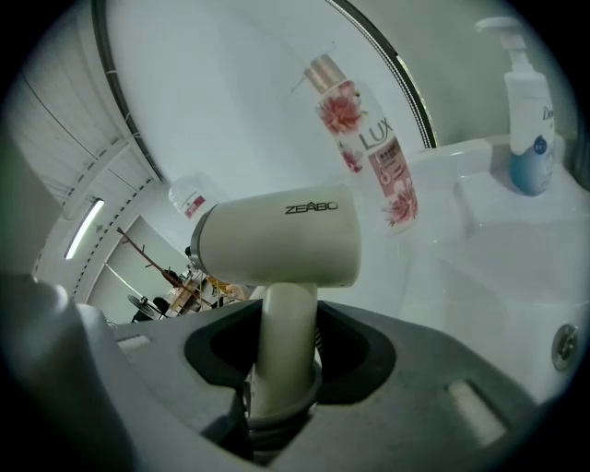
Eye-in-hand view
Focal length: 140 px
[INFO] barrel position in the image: (277, 241)
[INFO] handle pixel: (287, 332)
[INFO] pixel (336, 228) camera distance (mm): 72
